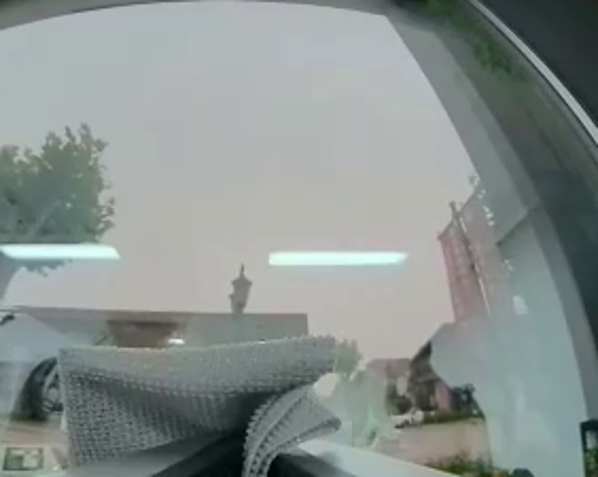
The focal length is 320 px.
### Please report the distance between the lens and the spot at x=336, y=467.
~3.4 inches

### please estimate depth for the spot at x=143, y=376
~3.7 inches

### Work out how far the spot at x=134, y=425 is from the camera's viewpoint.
~3.6 inches

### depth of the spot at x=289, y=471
~3.3 inches

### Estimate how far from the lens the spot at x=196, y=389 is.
~3.7 inches

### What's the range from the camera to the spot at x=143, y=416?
~3.6 inches

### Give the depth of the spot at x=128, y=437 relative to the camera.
~3.5 inches

